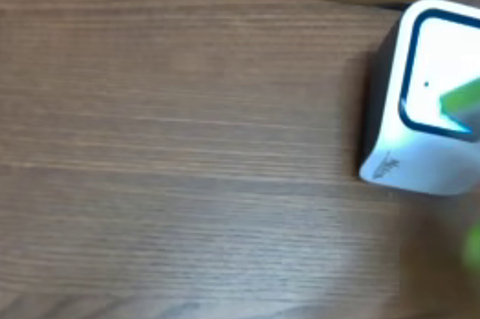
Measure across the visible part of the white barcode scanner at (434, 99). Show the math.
Actual size ≈ 13.9 cm
Edges: (415, 192), (454, 3)
Size in pixels = √((454 − 415)² + (192 − 3)²) = 193 px
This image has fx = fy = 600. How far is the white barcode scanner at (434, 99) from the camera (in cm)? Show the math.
Distance from the camera = focal length × actual size / size in pixels = 600 × 13.9 / 193 = 43.2 cm
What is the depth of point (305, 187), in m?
0.46
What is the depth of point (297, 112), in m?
0.47
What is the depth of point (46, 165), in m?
0.42
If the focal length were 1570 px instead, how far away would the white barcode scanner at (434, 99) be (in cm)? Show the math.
Distance from the camera = focal length × actual size / size in pixels = 1570 × 13.9 / 193 = 113.1 cm
